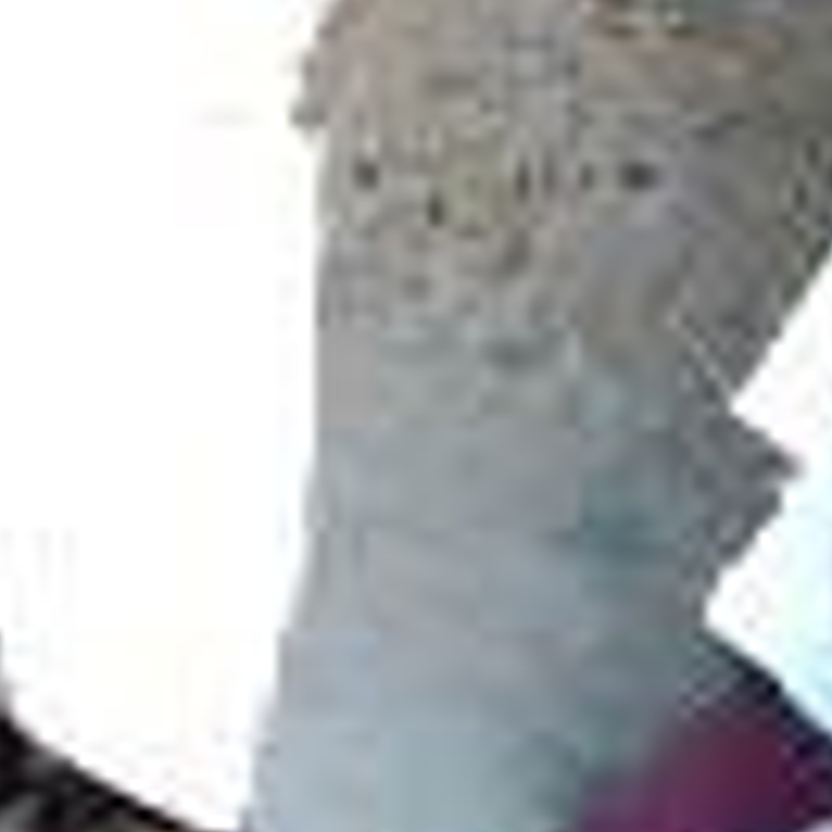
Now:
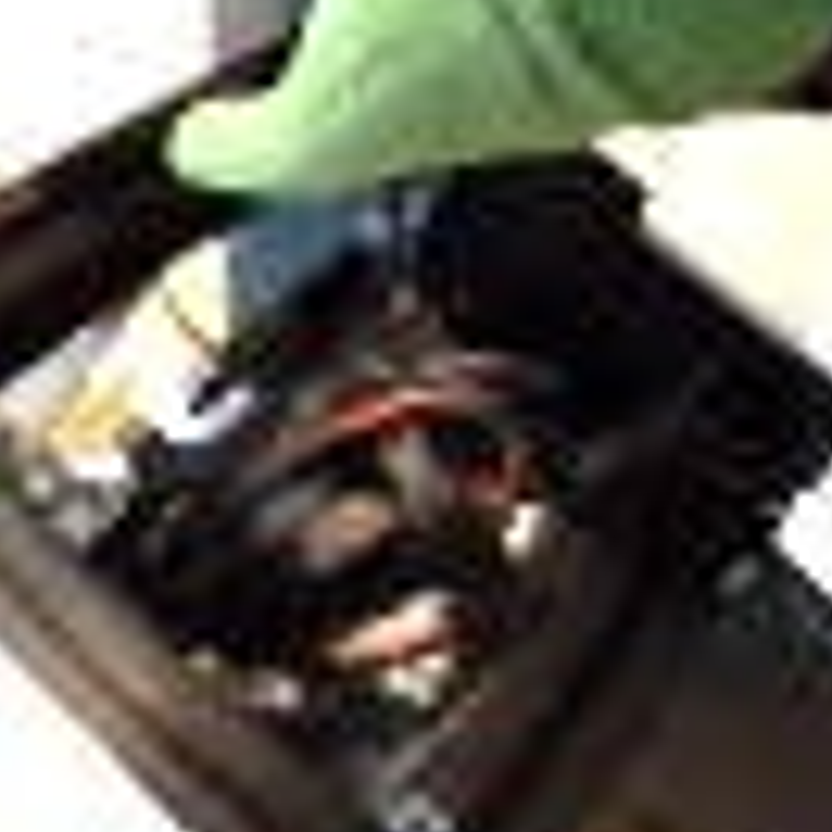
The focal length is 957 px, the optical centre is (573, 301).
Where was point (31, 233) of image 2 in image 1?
out of view
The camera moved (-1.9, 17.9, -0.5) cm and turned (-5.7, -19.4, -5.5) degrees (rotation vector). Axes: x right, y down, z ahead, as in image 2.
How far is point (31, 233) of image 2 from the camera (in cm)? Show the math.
Match in image 1: out of view, so can't triangulate
Estimated depth ≈ 30.5 cm
